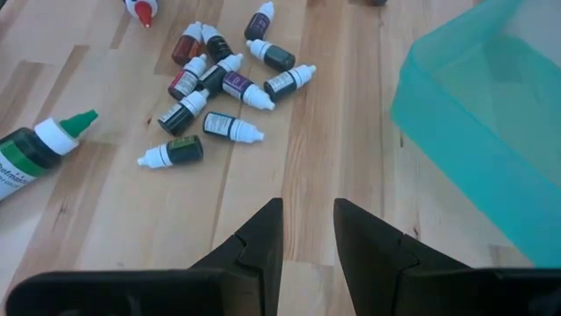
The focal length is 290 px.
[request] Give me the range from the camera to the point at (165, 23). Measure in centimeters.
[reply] The depth is 29.2 cm.
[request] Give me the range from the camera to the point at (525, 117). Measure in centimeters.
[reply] The depth is 24.5 cm.
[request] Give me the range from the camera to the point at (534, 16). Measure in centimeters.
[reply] The depth is 26.4 cm.
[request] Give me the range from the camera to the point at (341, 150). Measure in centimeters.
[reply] The depth is 23.5 cm.
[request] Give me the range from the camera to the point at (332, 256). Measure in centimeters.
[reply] The depth is 20.2 cm.
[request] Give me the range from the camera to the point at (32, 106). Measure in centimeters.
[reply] The depth is 25.3 cm.
